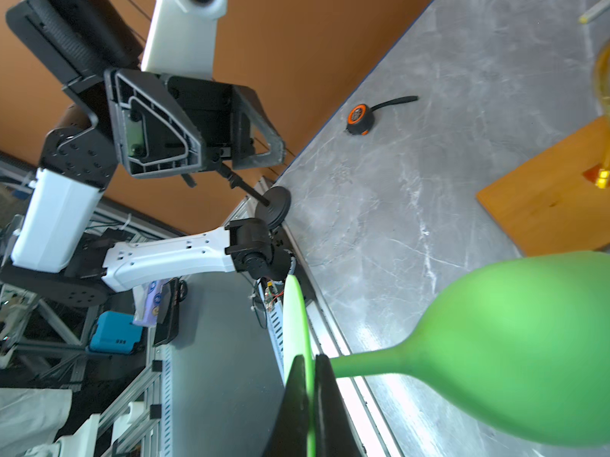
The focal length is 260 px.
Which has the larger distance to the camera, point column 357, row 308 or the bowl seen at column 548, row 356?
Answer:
Point column 357, row 308.
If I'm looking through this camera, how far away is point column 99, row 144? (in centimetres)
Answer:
24.9 centimetres.
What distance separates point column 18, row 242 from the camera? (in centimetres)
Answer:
32.2 centimetres.
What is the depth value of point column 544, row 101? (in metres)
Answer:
0.350 metres.
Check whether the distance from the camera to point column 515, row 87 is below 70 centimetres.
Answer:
Yes.
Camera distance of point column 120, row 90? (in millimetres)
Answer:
162 millimetres.
